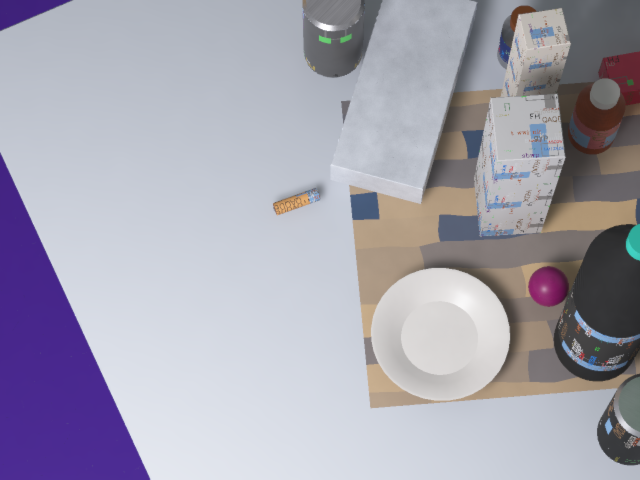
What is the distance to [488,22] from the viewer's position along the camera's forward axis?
198.5 cm

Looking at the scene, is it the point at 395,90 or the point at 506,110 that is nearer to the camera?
the point at 506,110

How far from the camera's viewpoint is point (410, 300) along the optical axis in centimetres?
186.1

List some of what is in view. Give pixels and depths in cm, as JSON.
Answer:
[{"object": "box", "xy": [403, 96], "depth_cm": 190.6}]

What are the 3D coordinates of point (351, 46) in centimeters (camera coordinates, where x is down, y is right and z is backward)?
(-20.9, 3.4, -189.8)

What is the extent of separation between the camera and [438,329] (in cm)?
185.5

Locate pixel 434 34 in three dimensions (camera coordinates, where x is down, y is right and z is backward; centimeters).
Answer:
(-22.6, 12.6, -193.2)

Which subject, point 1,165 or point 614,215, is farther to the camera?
point 1,165

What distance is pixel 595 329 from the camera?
169.3 cm

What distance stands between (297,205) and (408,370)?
218 millimetres

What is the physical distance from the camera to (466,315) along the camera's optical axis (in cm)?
186.0

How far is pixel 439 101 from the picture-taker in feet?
6.246

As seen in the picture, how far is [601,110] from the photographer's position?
1.845 meters

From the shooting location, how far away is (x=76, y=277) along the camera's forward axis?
1881 millimetres

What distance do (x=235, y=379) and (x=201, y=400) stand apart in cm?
4.2

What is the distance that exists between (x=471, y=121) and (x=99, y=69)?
0.419 m

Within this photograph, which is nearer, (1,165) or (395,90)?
(395,90)

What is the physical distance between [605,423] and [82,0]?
0.756m
